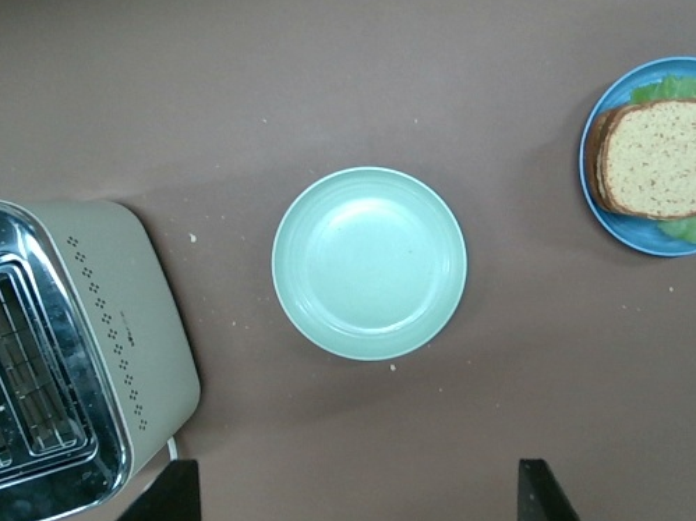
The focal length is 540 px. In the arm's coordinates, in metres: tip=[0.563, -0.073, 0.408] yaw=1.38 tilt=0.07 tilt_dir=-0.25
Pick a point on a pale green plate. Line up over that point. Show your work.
Pale green plate: pixel (370, 259)
Where the gripper would land: (387, 265)
Error right in the picture ≈ -0.017 m
Error up in the picture ≈ 0.006 m
Picture right, in the arm's axes = (cos(yaw), sin(yaw)) = (cos(1.38), sin(1.38)) = (0.190, 0.982)
Picture up, in the arm's axes = (-sin(yaw), cos(yaw)) = (-0.982, 0.190)
Move = error right × picture right + error up × picture up = -0.017 × (0.190, 0.982) + 0.006 × (-0.982, 0.190) = (-0.009, -0.016) m
New position = tip + move = (0.563, -0.073) + (-0.009, -0.016) = (0.554, -0.089) m
Length of the move = √((-0.009)² + (-0.016)²) = 0.018 m
Lined up before moving (within 0.02 m)? 0.018 < 0.02, so yes
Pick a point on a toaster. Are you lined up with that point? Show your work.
Toaster: pixel (73, 379)
Where the gripper would land: (387, 265)
Error right in the picture ≈ -0.233 m
Error up in the picture ≈ -0.055 m
Picture right, in the arm's axes = (cos(yaw), sin(yaw)) = (cos(1.38), sin(1.38)) = (0.190, 0.982)
Picture up, in the arm's axes = (-sin(yaw), cos(yaw)) = (-0.982, 0.190)
Move = error right × picture right + error up × picture up = -0.233 × (0.190, 0.982) + (-0.055) × (-0.982, 0.190) = (0.010, -0.239) m
New position = tip + move = (0.563, -0.073) + (0.010, -0.239) = (0.573, -0.312) m
Length of the move = √(0.010² + (-0.239)²) = 0.239 m
Lined up (within 0.02 m)? 0.239 ≥ 0.02, so no
